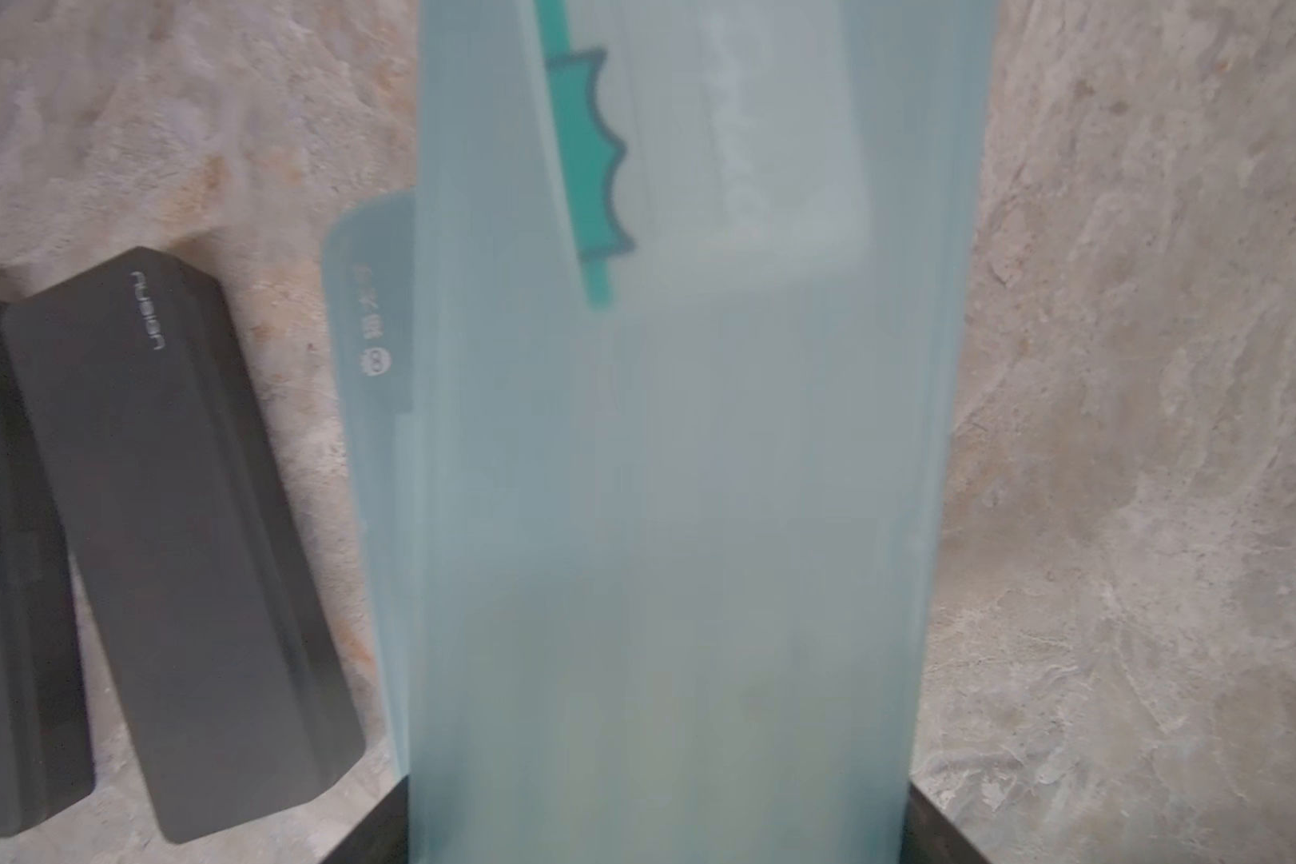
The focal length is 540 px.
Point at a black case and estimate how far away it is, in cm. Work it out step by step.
Position in the image: (125, 352)
Edges: (98, 266), (271, 812)
Span in the image = √((271 − 98)² + (812 − 266)²) = 573 px
Real span ≈ 19.9 cm
Depth = focal length × real span / span in the image = 540 × 19.9 / 573 = 18.8 cm
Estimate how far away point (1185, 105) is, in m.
0.186
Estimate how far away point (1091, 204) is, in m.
0.190
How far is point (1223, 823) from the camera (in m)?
0.189
